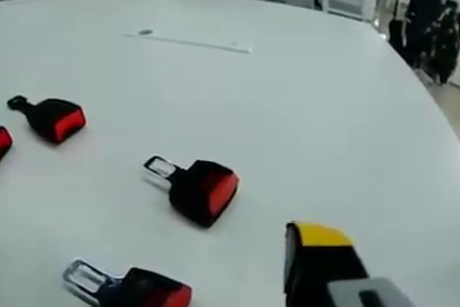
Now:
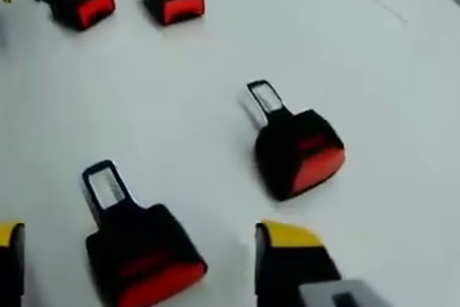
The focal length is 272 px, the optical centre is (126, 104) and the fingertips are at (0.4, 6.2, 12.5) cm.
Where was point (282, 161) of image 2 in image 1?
[196, 202]
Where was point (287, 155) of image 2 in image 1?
[197, 196]
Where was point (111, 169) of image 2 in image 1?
[83, 265]
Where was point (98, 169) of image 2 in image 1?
[74, 269]
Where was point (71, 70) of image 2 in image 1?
[1, 204]
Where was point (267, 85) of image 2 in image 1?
[158, 159]
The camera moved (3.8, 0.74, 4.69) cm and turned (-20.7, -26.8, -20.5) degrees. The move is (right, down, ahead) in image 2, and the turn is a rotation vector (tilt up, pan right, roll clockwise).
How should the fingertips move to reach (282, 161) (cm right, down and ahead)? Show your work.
In image 1: (196, 202)
Lens distortion: too large to triangulate
Estimated depth ≈ 13.4 cm
Right of the camera ≈ 8.9 cm
Down from the camera ≈ 3.2 cm
From the fingertips = (right, down, depth) − fingertips = (8.9, 3.2, 13.4) − (0.4, 6.2, 12.5) = (8.5, -3.0, 0.9) cm
Between the fingers? no
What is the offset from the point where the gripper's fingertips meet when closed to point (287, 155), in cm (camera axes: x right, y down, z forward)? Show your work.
In image 1: (197, 196)
Lens distortion: too large to triangulate
Estimated depth ≈ 13.1 cm
Right of the camera ≈ 9.0 cm
Down from the camera ≈ 2.8 cm
From the fingertips = (right, down, depth) − fingertips = (9.0, 2.8, 13.1) − (0.4, 6.2, 12.5) = (8.6, -3.4, 0.6) cm
Between the fingers? no
